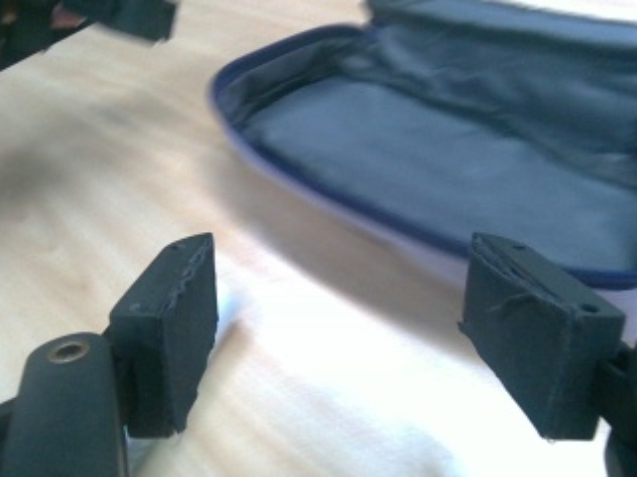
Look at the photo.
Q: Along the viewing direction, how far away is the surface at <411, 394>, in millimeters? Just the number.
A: 152
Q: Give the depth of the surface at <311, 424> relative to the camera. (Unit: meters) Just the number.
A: 0.150
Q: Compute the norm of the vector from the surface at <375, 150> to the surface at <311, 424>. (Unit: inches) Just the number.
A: 5.5
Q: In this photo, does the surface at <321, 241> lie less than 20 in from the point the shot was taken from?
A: yes
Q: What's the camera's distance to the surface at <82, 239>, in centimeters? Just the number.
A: 22.4
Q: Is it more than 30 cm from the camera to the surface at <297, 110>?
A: no
